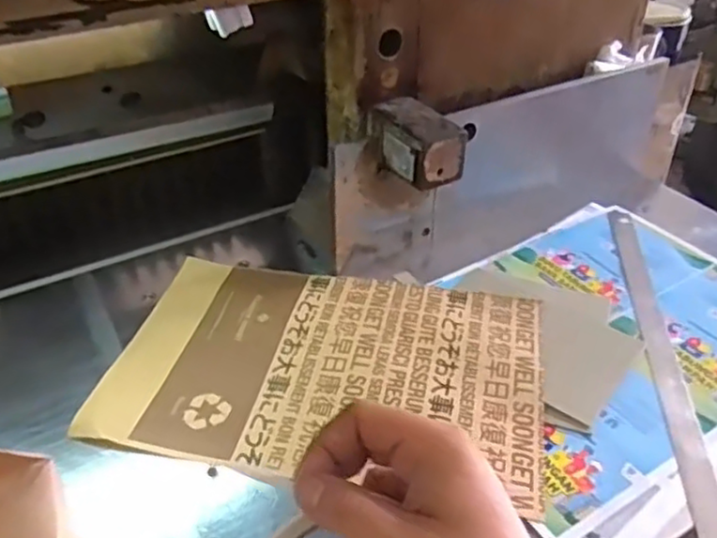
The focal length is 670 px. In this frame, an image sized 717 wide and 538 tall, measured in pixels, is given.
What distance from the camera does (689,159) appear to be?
218.9cm

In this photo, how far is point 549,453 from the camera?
59.5 cm

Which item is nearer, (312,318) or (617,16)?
(312,318)

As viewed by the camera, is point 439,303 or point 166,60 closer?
point 166,60

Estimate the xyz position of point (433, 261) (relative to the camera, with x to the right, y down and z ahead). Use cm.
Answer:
(9.4, -0.9, 84.0)

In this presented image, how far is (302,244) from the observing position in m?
0.84

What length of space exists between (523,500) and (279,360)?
27.1 cm

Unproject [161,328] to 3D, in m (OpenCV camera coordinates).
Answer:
(-0.212, 0.064, 0.723)

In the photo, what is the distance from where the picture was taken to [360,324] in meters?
0.72

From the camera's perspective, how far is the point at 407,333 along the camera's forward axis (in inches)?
27.69

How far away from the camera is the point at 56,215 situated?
0.81 metres

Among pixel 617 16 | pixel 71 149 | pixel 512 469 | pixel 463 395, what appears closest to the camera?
pixel 512 469

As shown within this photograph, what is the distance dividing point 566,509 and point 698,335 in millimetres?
274

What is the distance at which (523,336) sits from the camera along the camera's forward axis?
703mm

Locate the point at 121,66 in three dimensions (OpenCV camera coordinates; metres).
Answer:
(-0.228, -0.195, 0.638)

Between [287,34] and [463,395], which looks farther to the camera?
[287,34]

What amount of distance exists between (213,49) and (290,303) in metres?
0.28

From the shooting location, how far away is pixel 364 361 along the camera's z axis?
0.68m

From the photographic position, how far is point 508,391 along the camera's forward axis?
64.8cm

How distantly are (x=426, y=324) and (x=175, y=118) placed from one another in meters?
0.36

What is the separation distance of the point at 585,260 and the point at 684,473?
29.1 cm

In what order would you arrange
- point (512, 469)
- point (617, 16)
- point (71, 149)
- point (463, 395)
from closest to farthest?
1. point (512, 469)
2. point (463, 395)
3. point (71, 149)
4. point (617, 16)

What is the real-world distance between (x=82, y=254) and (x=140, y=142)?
0.21m
